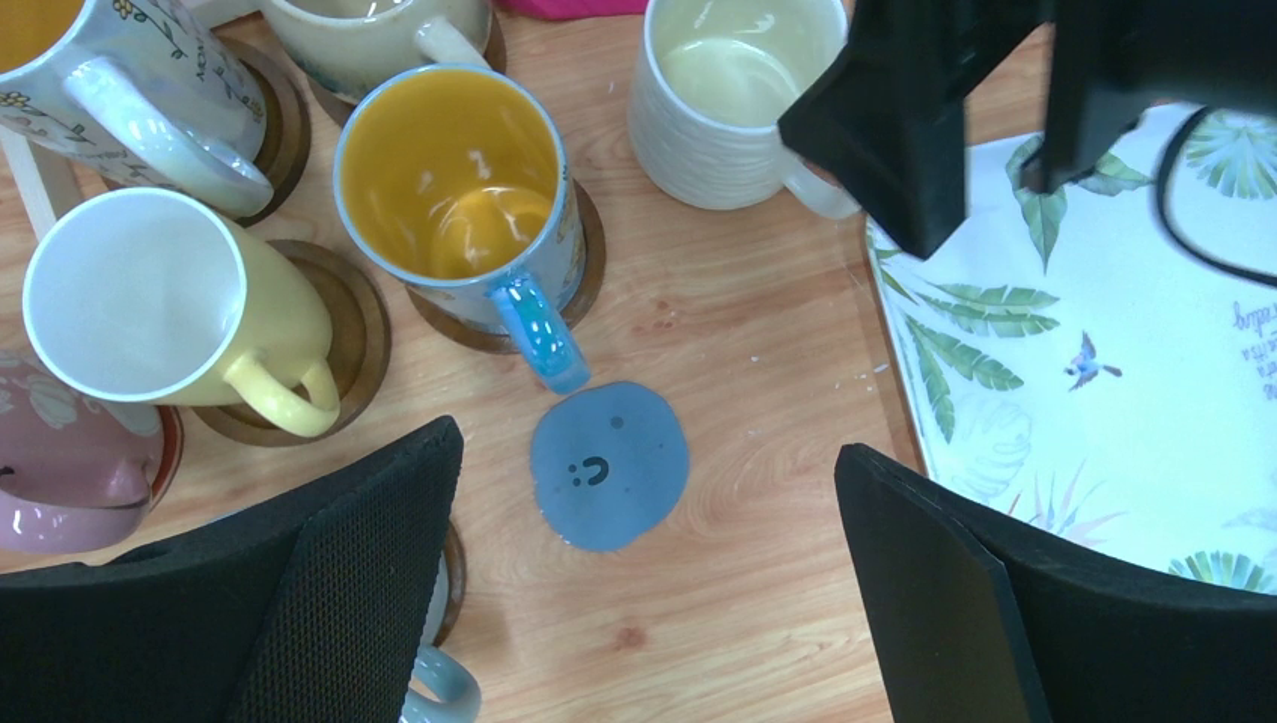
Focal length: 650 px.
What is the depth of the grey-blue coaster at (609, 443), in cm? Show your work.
Real size ≈ 8.4 cm
Edge pixels: (538, 501), (681, 429)
Size in pixels = √((681 - 538)² + (501 - 429)²) = 160 px
Depth = focal length × real size / size in pixels = 650 × 8.4 / 160 = 34.1 cm
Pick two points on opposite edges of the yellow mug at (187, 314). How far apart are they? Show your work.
Real size ≈ 7.6 cm
Edge pixels: (171, 402), (207, 208)
Size in pixels = √((207 - 171)² + (402 - 208)²) = 197 px
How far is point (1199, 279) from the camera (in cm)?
36.2
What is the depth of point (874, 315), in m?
0.361
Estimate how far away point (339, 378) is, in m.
0.338
